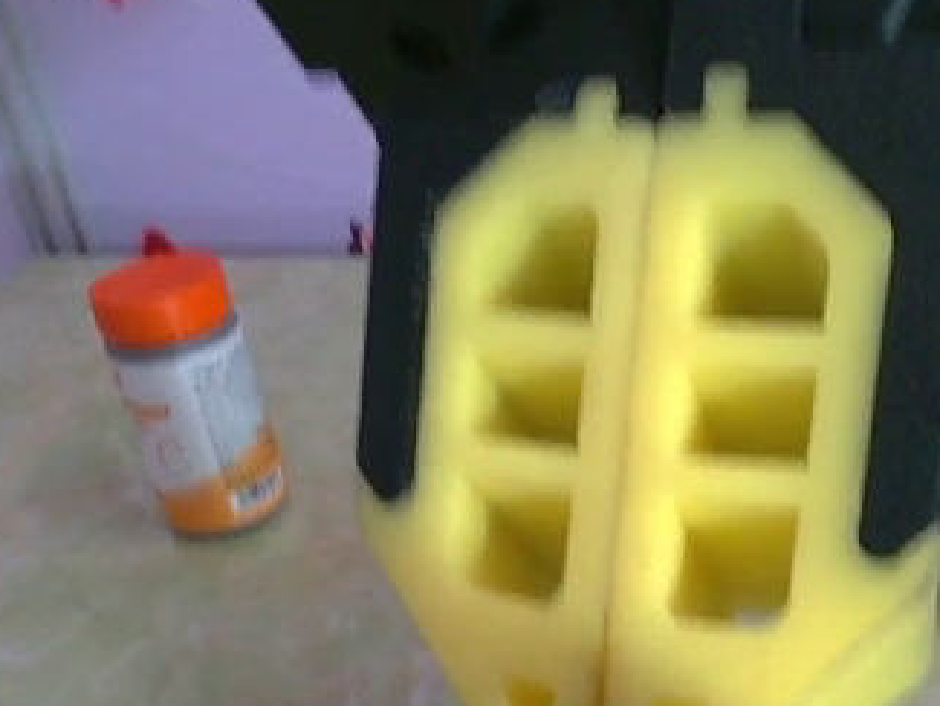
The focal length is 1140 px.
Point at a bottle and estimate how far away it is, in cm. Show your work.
Location: (195, 394)
Endpoints: (128, 405), (252, 364)
Size in pixels = sqrt((252 - 128)^2 + (405 - 364)^2) = 131 px
Actual size ≈ 5.0 cm
Distance = focal length * actual size / size in pixels = 1140 * 5.0 / 131 = 43.5 cm
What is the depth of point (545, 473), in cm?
9.6
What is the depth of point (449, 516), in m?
0.099
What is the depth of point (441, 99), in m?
0.101
